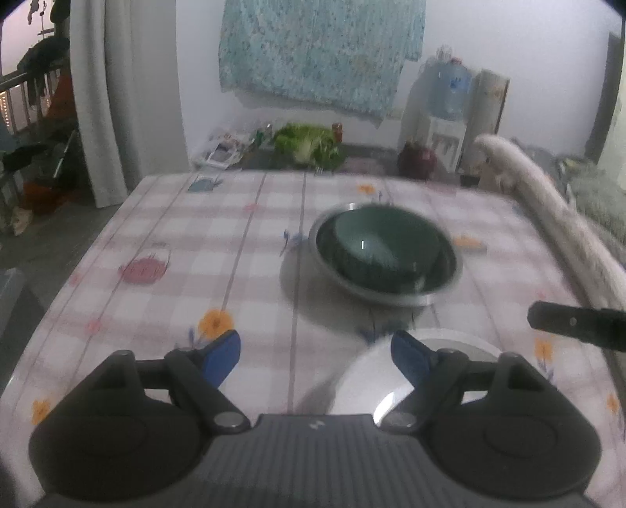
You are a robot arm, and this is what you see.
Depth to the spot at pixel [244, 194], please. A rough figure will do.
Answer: 46 centimeters
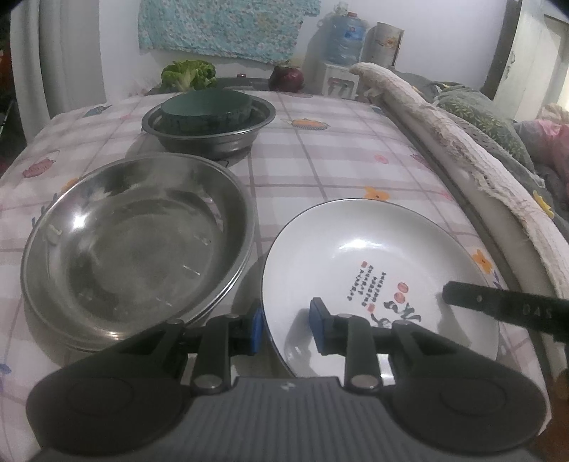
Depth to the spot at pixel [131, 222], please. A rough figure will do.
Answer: 21 centimeters
